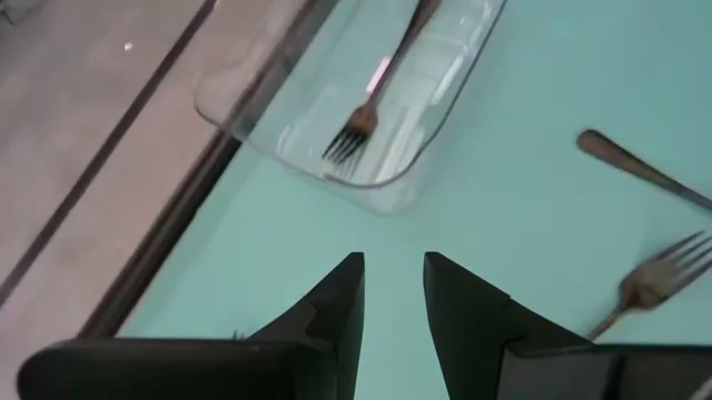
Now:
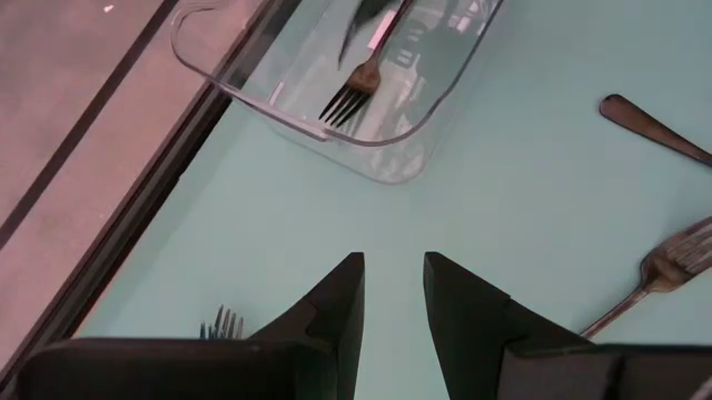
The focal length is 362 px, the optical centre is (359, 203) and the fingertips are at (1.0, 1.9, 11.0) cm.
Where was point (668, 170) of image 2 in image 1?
[641, 199]
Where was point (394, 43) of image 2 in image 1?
[389, 88]
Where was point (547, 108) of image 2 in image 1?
[529, 143]
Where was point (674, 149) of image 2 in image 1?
[647, 179]
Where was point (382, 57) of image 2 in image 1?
[378, 100]
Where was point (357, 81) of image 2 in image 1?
[357, 122]
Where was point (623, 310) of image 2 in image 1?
[605, 329]
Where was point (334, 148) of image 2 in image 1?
[336, 184]
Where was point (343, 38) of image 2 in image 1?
[342, 83]
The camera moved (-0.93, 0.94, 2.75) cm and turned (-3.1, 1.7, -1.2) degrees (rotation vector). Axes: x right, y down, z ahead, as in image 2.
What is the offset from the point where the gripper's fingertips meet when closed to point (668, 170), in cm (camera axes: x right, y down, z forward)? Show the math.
Match in image 1: (641, 199)
Lens distortion: small
Without the rotation = (641, 199) rotated by (3.1, -1.7, 1.2) degrees = (625, 185)
Disparity in x = 625 - 668 = -43 px
Pixels from centre = 625 - 359 = 266 px
Depth = (focal length * move right - pixels from centre * move ahead) / disparity = (362 * (-0.93) - 266 * 2.75) / (-43) = (-336.66 - 731.5) / (-43) = -1068.16 / (-43) = 24.8 cm
Right of the camera ~ 21.5 cm
Down from the camera ~ -2.3 cm
Offset = (right, down, depth) - fingertips = (21.5, -2.3, 24.8) - (1.0, 1.9, 11.0) = (20.5, -4.2, 13.8) cm
Would closing now pinch that exact spot? no
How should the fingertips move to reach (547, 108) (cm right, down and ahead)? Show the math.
Match in image 1: (529, 143)
Lens distortion: small
Without the rotation = (529, 143) rotated by (3.1, -1.7, 1.2) degrees = (519, 127)
Disparity in x = 519 - 547 = -28 px
Pixels from centre = 519 - 359 = 160 px
Depth = (focal length * move right - pixels from centre * move ahead) / disparity = (362 * (-0.93) - 160 * 2.75) / (-28) = (-336.66 - 440) / (-28) = -776.66 / (-28) = 27.7 cm
Right of the camera ~ 14.5 cm
Down from the camera ~ -7.4 cm
Offset = (right, down, depth) - fingertips = (14.5, -7.4, 27.7) - (1.0, 1.9, 11.0) = (13.5, -9.3, 16.7) cm
Would closing now pinch that exact spot? no
